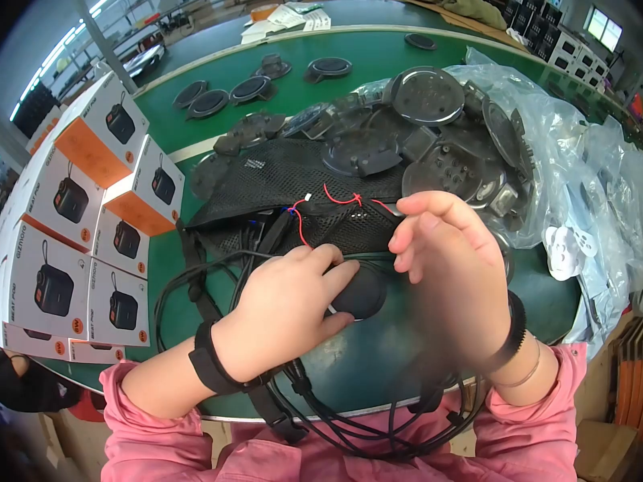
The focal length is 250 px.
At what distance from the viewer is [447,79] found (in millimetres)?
227

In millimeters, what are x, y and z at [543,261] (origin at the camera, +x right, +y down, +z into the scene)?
(318, 27, 247)

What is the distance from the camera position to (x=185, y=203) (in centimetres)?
33.4

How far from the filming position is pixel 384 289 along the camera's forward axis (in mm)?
256

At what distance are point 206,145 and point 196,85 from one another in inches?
9.94

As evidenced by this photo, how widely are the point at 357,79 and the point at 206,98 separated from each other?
1.170 feet

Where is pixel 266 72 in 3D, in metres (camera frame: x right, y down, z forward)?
(-0.126, -0.378, 0.452)

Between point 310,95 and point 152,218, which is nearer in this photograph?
point 152,218

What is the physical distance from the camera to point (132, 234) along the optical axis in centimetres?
28.0

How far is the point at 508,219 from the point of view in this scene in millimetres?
261

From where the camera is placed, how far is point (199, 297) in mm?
267

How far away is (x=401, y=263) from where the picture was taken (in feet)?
0.574

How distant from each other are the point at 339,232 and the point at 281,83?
40.9 centimetres

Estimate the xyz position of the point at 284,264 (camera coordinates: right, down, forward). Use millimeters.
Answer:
(-30, 19, 198)

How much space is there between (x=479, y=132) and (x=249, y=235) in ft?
1.067

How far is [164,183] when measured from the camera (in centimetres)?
29.4

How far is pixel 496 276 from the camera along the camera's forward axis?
12.7 cm

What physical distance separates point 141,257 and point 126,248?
3.4cm

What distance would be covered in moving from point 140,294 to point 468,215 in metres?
0.384
